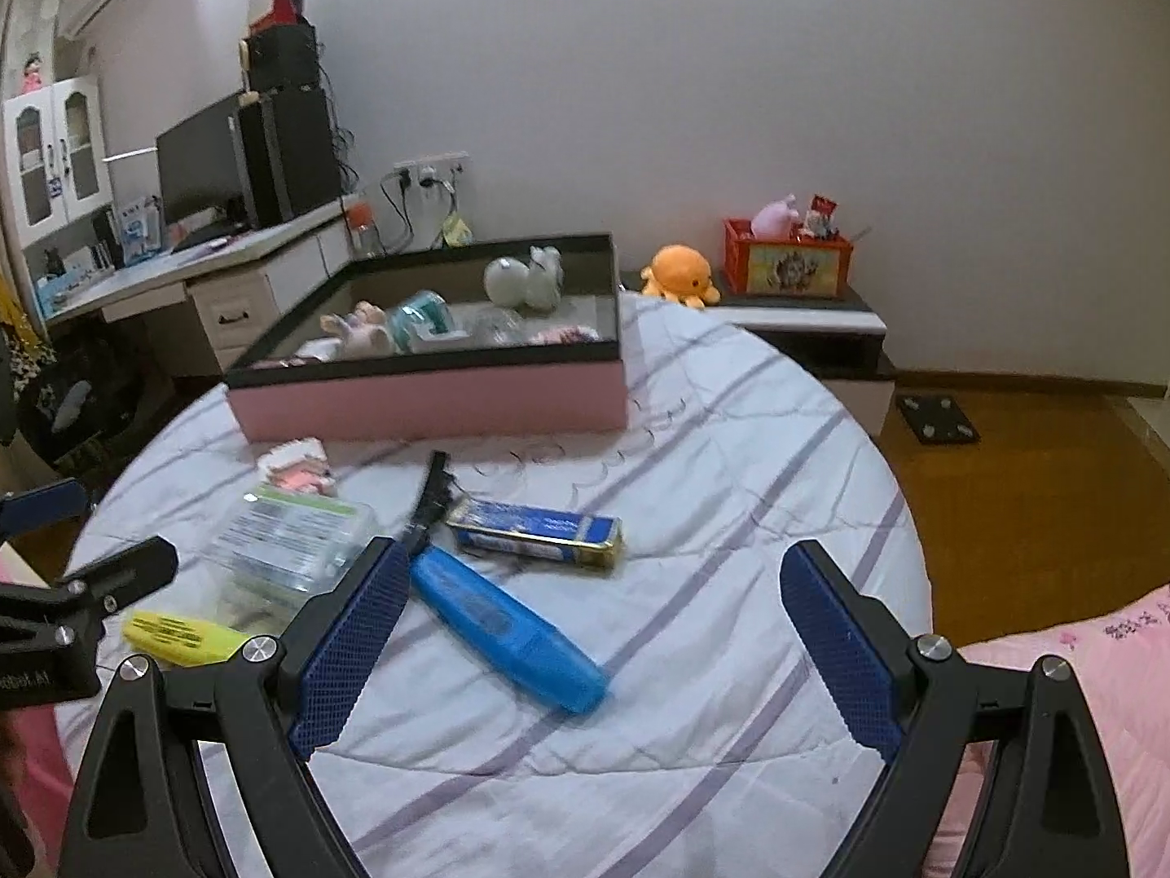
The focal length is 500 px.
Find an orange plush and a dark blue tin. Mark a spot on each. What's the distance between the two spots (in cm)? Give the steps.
Orange plush: at (680, 273), depth ≈ 113.8 cm
Dark blue tin: at (537, 534), depth ≈ 21.3 cm
Offset across the image ≈ 44.1 cm
Depth offset = 113.8 − 21.3 = 92.5 cm
Total distance = √(offset across the image² + depth offset²) = √(44.1² + 92.5²) = 102.5 cm
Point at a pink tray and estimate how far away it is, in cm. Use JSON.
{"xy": [437, 397], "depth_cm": 28.4}
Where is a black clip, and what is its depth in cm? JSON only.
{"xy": [431, 494], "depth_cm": 23.3}
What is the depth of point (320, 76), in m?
1.070
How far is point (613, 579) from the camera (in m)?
0.204
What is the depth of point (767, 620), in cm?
17.8
